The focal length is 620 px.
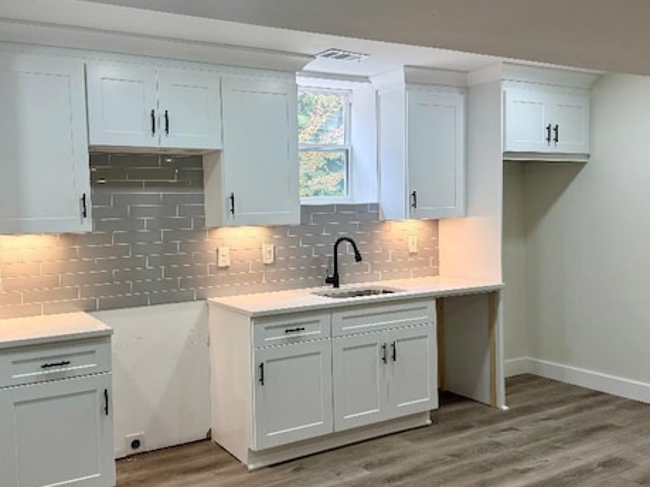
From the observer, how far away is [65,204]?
123 inches

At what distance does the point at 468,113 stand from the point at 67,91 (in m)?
2.80

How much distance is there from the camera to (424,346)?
162 inches

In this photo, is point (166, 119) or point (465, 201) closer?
point (166, 119)

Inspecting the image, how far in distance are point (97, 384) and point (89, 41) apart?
174cm

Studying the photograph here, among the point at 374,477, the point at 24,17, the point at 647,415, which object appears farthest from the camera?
the point at 647,415

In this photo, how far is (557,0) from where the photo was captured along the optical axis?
1.37 metres

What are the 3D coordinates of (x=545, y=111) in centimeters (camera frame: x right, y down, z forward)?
(158, -95, 459)

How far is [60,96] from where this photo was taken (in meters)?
3.09

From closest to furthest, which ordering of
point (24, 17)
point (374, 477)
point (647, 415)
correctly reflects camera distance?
point (24, 17) → point (374, 477) → point (647, 415)

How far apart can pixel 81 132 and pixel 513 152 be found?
2.92 m

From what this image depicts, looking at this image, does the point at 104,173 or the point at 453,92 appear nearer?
the point at 104,173

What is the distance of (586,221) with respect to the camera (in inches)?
194

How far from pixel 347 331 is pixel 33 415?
1.79 metres

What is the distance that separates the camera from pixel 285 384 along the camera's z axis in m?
3.52

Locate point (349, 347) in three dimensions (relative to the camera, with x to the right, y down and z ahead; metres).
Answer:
(0.14, 0.63, 3.77)

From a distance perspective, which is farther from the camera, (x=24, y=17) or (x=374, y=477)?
(x=374, y=477)

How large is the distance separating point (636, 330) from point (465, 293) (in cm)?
139

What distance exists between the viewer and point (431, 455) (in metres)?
3.69

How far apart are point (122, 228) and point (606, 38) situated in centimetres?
273

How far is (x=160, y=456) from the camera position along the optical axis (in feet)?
11.9

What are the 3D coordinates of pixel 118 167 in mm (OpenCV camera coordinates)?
(-1209, -443, 3548)

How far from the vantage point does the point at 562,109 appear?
467cm
